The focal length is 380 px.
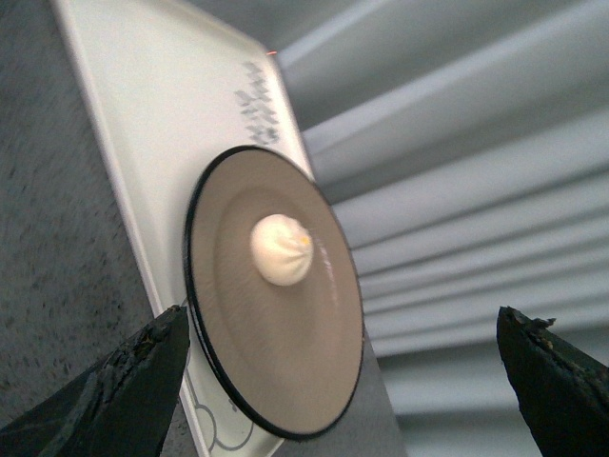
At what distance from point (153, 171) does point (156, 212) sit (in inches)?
1.25

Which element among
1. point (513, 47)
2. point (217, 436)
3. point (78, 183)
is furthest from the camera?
point (513, 47)

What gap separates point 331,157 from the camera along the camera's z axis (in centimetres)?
47.2

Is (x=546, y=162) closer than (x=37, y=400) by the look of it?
No

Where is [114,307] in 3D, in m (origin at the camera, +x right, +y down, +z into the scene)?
(-0.109, 0.042, 0.215)

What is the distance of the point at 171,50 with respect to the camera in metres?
0.331

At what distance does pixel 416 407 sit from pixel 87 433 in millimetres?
496

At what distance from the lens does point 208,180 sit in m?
0.245

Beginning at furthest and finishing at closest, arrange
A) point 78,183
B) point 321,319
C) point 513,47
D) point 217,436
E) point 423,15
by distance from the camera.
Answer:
point 423,15 > point 513,47 > point 321,319 > point 217,436 > point 78,183

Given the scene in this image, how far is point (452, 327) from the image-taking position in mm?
438

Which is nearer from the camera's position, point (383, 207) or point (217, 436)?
point (217, 436)

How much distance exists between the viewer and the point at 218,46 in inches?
15.79

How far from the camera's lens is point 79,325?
0.196 metres

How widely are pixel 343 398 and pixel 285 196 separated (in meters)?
0.176

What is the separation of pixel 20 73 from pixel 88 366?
6.53 inches

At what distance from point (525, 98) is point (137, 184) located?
372 millimetres

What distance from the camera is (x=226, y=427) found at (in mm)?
250

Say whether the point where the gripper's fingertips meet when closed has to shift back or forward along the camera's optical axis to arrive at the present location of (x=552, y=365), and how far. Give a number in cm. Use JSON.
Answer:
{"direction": "back", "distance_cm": 2.2}

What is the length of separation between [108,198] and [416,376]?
427mm

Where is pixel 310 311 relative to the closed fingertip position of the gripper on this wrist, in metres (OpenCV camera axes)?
(-0.003, 0.049, 0.243)

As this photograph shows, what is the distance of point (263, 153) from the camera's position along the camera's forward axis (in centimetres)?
30.9

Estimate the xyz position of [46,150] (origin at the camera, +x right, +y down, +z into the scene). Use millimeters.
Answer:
(-145, -46, 210)

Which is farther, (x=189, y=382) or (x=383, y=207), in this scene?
(x=383, y=207)

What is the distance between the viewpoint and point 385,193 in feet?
1.506

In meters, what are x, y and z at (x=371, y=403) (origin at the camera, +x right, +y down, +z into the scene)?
(0.081, 0.206, 0.457)

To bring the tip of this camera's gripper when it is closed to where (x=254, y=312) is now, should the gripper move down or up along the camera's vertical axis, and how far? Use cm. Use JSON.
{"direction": "down", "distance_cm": 3.5}

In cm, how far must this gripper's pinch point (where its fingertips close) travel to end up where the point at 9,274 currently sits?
16.6
